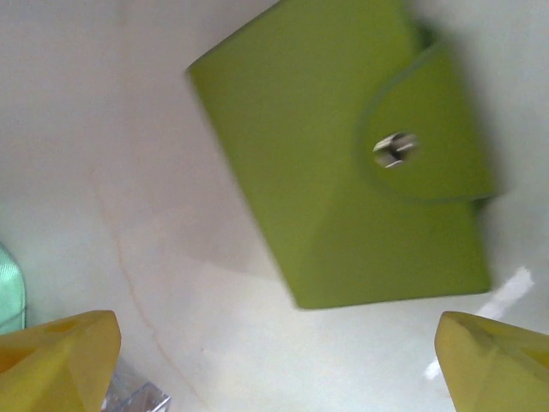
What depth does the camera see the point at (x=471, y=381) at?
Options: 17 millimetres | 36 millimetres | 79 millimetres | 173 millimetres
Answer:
79 millimetres
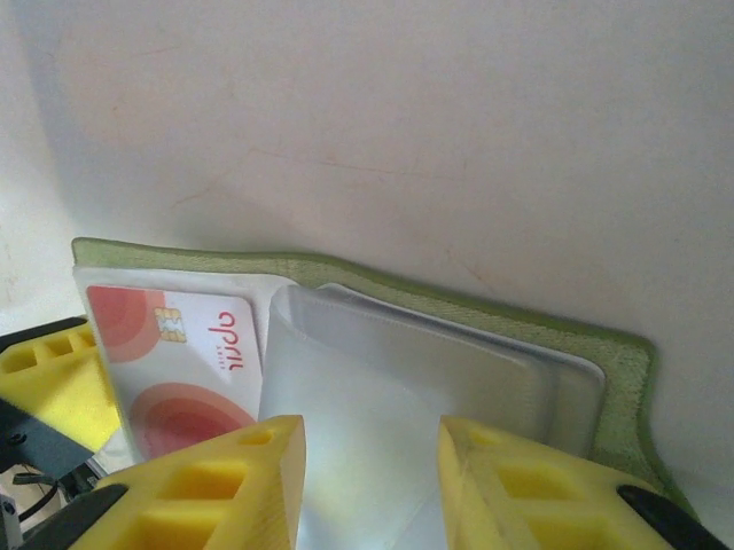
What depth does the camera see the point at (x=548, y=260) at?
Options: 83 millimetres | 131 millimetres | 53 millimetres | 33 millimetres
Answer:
83 millimetres
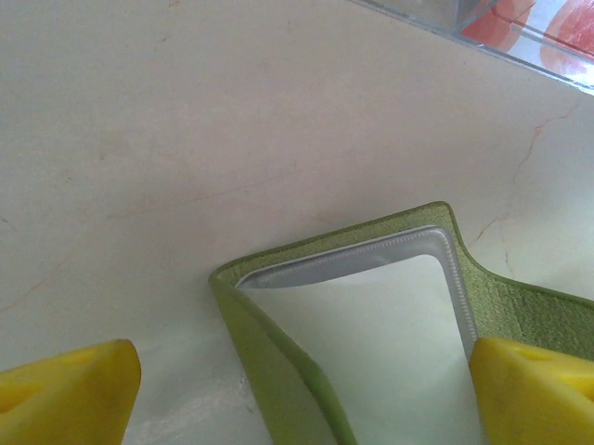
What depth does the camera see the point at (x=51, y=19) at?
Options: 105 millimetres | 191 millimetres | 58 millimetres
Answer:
105 millimetres
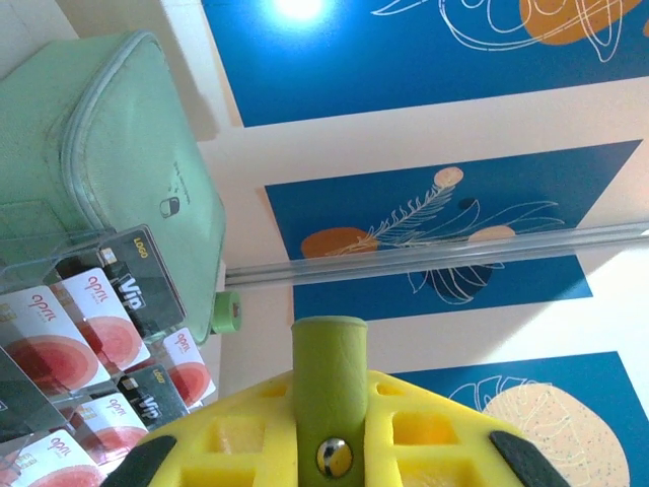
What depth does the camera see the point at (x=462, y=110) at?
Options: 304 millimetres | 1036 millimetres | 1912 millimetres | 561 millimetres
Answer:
561 millimetres
